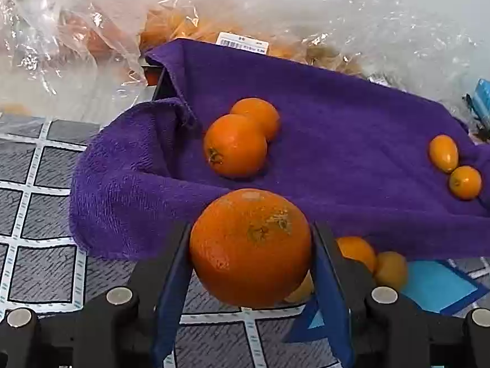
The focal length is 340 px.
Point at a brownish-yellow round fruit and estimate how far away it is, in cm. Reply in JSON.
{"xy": [466, 182], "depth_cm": 27.7}
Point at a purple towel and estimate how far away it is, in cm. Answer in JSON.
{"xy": [347, 154], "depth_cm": 29.8}
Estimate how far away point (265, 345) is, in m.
0.149
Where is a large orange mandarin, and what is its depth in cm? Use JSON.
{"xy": [251, 245], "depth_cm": 9.5}
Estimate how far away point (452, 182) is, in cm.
28.8
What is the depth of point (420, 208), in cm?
26.3
